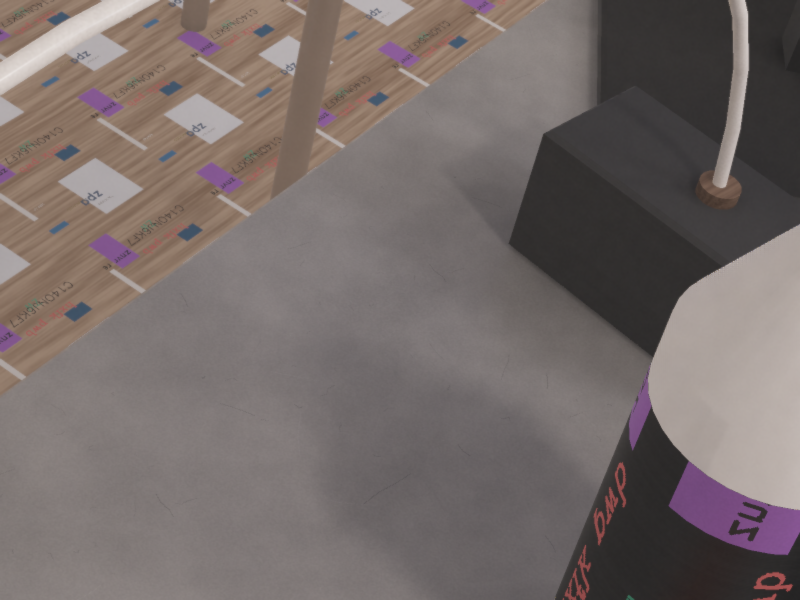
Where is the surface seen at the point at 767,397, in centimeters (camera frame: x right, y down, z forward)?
(9.0, 2.4, 45.7)

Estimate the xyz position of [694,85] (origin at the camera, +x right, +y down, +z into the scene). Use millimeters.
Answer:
(125, -91, 792)

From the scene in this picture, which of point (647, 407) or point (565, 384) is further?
point (565, 384)

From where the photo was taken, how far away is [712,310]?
1.544ft

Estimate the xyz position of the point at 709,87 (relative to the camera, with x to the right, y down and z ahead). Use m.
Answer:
(0.132, -0.090, 0.793)

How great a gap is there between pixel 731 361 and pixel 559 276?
234 mm

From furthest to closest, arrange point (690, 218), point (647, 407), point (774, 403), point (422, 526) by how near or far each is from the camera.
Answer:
point (690, 218), point (422, 526), point (647, 407), point (774, 403)

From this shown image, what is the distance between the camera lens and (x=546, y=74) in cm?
79.4

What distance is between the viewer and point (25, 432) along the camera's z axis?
23.41 inches

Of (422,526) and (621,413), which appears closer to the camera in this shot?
(422,526)

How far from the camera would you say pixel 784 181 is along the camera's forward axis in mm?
755

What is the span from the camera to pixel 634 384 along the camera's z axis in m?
0.67

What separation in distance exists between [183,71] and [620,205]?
1.32m

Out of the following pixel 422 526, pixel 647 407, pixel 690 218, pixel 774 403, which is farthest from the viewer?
pixel 690 218

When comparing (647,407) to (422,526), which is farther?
(422,526)

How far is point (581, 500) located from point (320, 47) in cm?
97.8

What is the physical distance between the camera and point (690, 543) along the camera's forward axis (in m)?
0.49

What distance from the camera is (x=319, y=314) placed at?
0.66 meters

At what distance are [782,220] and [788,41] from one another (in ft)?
0.62

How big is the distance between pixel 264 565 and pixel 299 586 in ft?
0.04

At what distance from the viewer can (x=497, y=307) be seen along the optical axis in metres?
0.68

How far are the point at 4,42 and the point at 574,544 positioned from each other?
1420 mm

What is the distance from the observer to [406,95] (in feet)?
6.47
